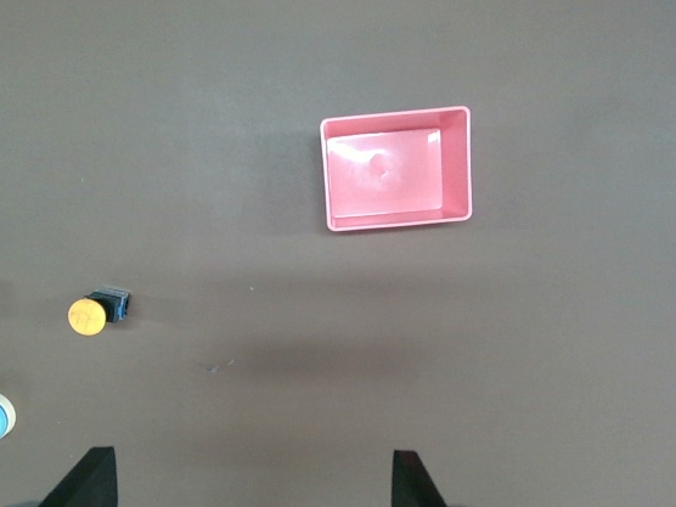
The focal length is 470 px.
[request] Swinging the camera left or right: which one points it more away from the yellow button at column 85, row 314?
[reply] right
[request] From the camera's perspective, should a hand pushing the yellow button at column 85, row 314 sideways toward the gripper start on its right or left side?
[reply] left
